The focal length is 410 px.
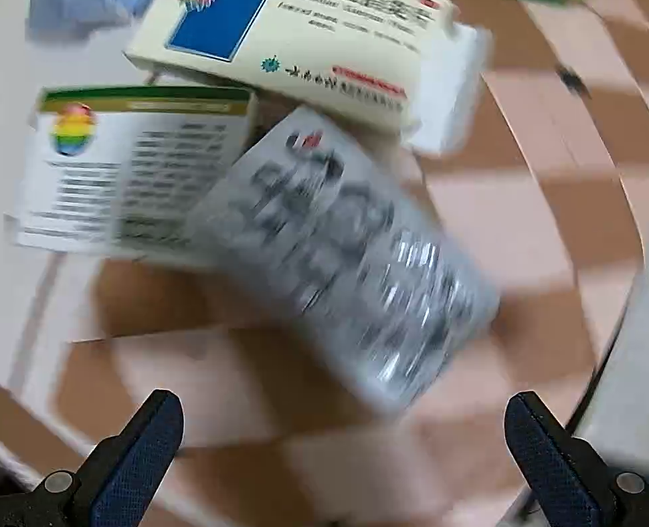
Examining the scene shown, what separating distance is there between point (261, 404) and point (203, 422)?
28 millimetres

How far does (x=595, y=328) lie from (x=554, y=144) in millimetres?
99

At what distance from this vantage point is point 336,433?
16.7 centimetres

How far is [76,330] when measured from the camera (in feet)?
0.542

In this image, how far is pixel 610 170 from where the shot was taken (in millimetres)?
188

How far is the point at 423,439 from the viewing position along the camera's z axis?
166 mm

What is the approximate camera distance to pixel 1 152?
0.538ft

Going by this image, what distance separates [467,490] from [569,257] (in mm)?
125

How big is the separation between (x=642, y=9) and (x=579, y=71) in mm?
133

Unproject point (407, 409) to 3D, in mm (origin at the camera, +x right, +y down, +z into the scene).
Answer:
(36, 63, 167)

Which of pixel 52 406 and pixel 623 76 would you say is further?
pixel 623 76

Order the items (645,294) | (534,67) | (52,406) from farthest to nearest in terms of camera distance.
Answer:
(645,294)
(534,67)
(52,406)

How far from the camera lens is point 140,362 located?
0.168 meters

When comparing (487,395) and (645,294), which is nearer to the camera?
(487,395)

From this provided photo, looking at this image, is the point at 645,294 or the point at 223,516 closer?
the point at 223,516

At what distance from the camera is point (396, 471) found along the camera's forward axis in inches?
6.50

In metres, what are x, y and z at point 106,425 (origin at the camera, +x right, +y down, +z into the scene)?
(-0.104, 0.075, 0.164)

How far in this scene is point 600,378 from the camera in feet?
1.655

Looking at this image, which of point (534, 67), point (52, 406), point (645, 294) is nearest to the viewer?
point (52, 406)

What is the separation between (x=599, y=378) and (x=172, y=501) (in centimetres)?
60.8

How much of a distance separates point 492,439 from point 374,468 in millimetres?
56

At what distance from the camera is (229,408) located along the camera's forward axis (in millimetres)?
168

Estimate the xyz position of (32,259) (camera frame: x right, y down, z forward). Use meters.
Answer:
(-0.142, -0.003, 0.163)
